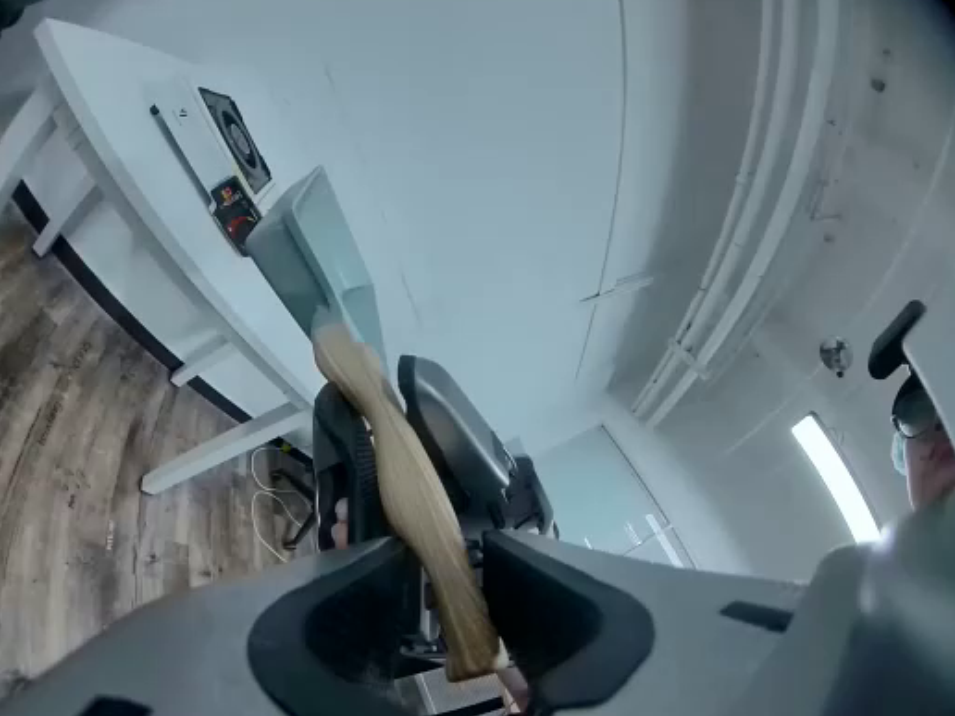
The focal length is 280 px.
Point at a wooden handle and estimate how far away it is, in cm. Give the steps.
Pixel: (415, 502)
Edges: (383, 507), (441, 483)
Size in pixels = √((441 - 383)² + (507 - 483)²) = 63 px
Actual size ≈ 2.5 cm
Distance from the camera = focal length · actual size / size in pixels = 280 · 2.5 / 63 = 11.1 cm
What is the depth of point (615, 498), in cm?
203.2
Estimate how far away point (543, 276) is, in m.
1.268
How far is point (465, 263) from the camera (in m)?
1.094
